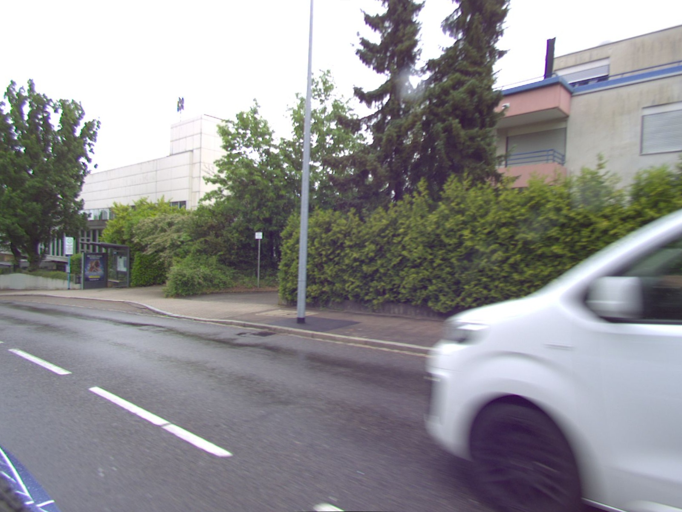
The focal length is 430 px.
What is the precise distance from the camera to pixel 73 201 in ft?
107

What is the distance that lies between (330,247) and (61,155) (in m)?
31.6

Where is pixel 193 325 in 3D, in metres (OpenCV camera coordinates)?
(-3.77, 1.72, 10.95)

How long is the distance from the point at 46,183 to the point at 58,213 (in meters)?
3.43

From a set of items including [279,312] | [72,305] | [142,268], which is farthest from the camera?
[142,268]

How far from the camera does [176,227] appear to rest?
858 inches

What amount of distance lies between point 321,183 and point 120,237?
13592 mm

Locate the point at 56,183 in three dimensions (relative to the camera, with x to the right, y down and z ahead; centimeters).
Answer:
(-2149, -534, 3248)

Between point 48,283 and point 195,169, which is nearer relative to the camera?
point 48,283

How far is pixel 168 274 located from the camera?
22.4m

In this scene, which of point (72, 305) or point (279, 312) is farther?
point (72, 305)

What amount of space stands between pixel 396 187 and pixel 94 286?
23.6 metres

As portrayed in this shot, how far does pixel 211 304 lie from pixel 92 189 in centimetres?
4691

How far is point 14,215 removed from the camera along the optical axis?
3111 centimetres

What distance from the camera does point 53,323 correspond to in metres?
11.9

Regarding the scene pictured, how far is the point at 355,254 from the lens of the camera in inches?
457

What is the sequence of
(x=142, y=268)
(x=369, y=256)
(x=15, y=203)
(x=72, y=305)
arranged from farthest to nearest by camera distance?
(x=15, y=203)
(x=142, y=268)
(x=72, y=305)
(x=369, y=256)

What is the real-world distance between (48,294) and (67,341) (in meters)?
22.1

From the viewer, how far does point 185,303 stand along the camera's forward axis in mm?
16798

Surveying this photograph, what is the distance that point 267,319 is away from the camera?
1121 centimetres

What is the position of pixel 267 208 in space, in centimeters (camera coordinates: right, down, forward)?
(-364, -229, 2115)

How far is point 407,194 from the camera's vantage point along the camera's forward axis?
11.5 meters

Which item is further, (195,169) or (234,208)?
(195,169)
